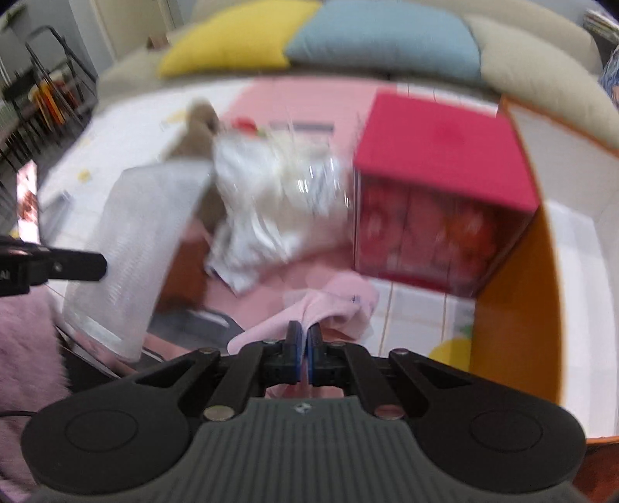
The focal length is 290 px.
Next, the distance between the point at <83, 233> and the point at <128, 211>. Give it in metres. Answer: 0.266 m
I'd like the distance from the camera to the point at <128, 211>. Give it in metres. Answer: 0.171 m
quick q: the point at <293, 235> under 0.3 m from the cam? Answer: Yes
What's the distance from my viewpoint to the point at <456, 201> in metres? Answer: 0.158 m
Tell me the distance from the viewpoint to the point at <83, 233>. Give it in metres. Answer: 0.336 m
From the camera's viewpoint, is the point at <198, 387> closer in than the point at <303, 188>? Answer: Yes
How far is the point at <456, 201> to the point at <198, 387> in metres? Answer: 0.166 m
